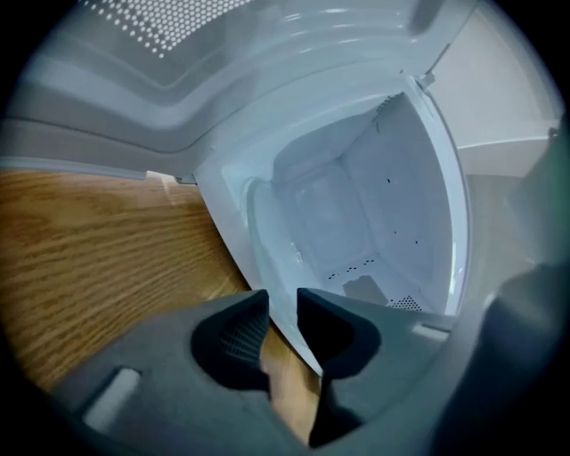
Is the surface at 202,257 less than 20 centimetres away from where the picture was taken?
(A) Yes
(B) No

A

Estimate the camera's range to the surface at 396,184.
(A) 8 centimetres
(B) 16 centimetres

B

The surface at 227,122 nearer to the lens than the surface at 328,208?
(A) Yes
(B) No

A

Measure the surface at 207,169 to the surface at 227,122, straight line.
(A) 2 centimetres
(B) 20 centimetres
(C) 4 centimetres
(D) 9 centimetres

C

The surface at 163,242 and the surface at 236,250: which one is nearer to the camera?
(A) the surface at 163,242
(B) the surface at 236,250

A

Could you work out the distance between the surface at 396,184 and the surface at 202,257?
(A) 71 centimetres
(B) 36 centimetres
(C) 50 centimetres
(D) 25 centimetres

D

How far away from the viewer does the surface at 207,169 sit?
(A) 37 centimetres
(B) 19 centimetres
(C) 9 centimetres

C

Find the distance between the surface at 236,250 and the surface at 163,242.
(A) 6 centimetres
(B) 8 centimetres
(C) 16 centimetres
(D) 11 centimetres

A

